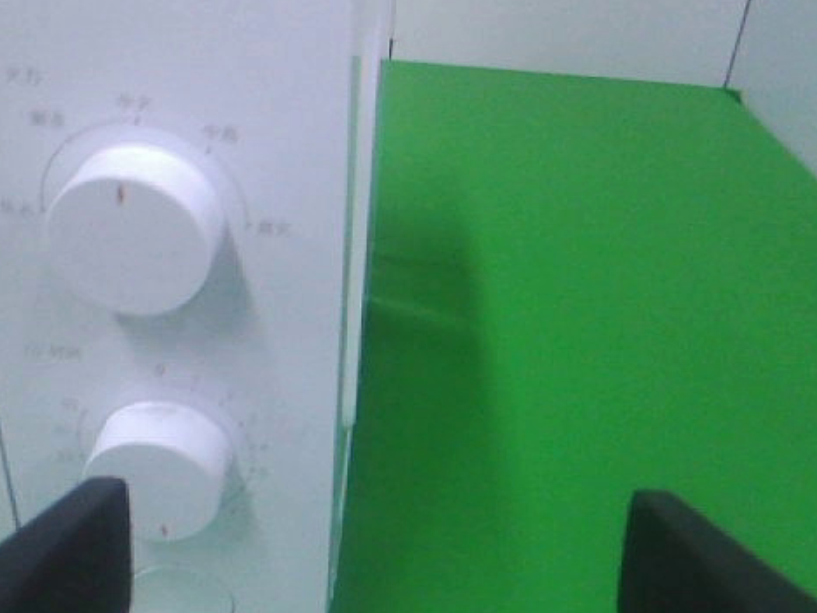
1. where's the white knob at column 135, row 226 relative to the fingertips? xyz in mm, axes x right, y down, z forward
(-56, -52, 74)
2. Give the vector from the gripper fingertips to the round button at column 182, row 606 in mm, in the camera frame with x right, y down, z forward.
(-64, 60, 155)
